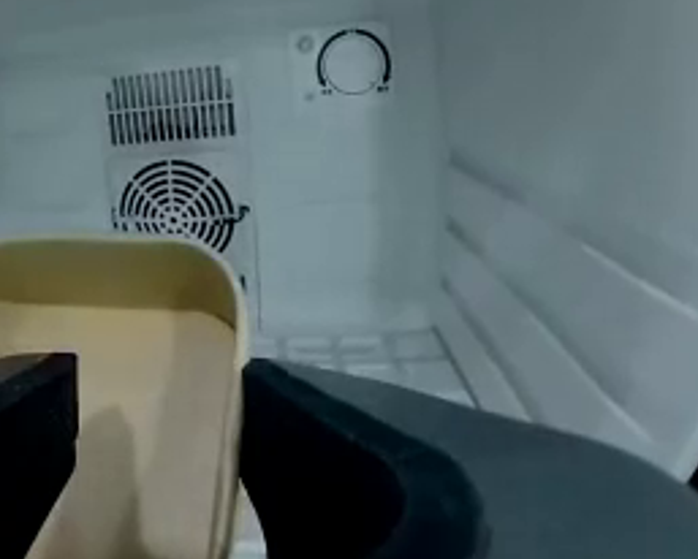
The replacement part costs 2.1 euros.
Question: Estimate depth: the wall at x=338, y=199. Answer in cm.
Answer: 28

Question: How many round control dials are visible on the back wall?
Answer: There is one round control dial.

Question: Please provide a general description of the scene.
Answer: The view shows a pale interior that resembles a refrigerator, with vents and a dial on the back wall and ridges along the right side. In the foreground, dark gripper fingers are positioned at a cream-coloured container with rounded corners.

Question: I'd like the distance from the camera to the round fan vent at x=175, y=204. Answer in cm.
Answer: 25

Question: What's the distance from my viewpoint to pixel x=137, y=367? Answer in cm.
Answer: 12

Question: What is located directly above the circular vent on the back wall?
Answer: A rectangular slatted vent

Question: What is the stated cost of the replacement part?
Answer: 2.1 euros

